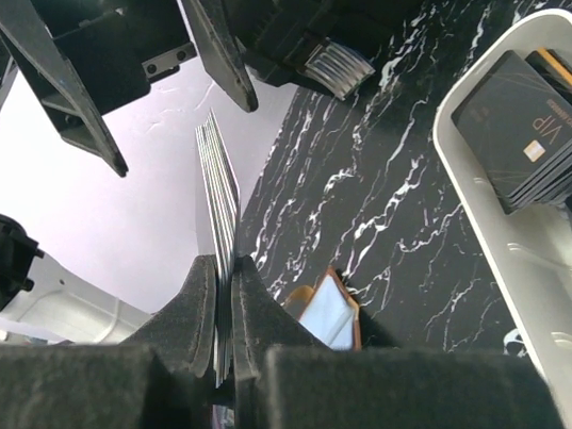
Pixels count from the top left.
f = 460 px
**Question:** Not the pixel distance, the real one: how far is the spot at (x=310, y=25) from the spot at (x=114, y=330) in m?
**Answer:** 0.406

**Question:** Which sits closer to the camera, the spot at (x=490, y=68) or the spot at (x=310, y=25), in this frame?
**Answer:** spot at (x=490, y=68)

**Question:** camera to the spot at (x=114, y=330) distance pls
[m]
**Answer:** 0.491

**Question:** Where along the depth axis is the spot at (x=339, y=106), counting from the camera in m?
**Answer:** 0.646

